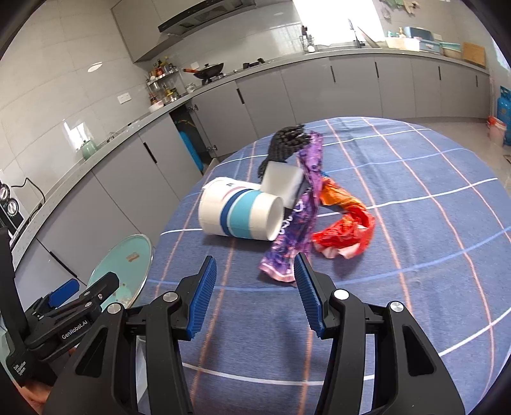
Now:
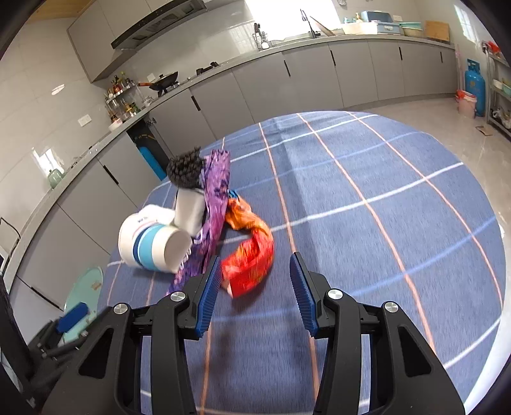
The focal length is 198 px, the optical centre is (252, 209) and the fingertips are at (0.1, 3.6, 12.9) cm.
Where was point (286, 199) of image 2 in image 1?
[369, 186]
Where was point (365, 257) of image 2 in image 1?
[437, 236]
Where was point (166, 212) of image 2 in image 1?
[248, 184]
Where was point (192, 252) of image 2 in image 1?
[292, 220]
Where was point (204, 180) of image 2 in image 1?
[300, 156]
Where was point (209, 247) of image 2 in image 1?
[311, 217]
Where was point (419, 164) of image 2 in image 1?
[467, 174]
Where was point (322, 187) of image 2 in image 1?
[397, 181]
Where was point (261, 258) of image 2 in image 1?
[367, 229]
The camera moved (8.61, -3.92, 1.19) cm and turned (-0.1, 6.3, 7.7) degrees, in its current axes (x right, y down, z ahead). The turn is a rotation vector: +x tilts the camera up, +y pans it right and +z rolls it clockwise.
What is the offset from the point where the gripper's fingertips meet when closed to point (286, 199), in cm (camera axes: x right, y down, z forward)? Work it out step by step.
Same point in image 1: (369, 186)
Lens distortion: too large to triangulate
Depth by eye ~ 24.1 cm
Right of the camera = (x - centre x) * depth / focal length = (286 - 252) * 24.1 / 198 = 4.1 cm
Down from the camera = (y - centre y) * depth / focal length = (199 - 209) * 24.1 / 198 = -1.2 cm
From the fingertips = (right, down, depth) - fingertips = (4.1, -1.2, 24.1) - (0.1, 3.6, 12.9) = (4.0, -4.8, 11.2) cm
Between the fingers? no
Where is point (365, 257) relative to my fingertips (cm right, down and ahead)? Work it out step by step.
Same point in image 1: (437, 236)
Lens distortion: too large to triangulate
Depth by eye ~ 15.1 cm
Right of the camera ~ 10.0 cm
Down from the camera ~ 4.2 cm
From the fingertips = (right, down, depth) - fingertips = (10.0, 4.2, 15.1) - (0.1, 3.6, 12.9) = (9.9, 0.6, 2.2) cm
Between the fingers? no
